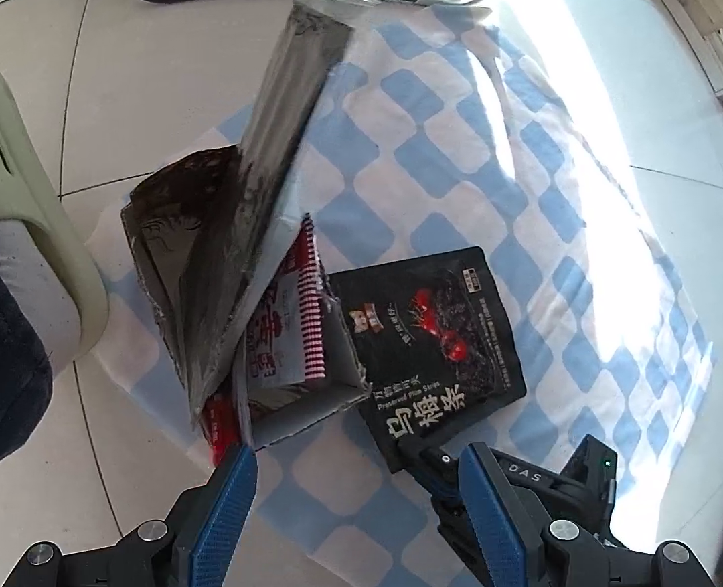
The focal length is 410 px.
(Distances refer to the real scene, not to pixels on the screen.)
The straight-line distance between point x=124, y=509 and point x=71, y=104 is 12.1 inches.
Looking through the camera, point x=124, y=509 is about 8.9 inches away.
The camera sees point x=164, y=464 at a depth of 10.1 inches.
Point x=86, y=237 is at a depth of 9.6 inches.
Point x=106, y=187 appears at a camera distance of 10.2 inches.
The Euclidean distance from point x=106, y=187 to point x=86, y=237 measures 1.6 inches.
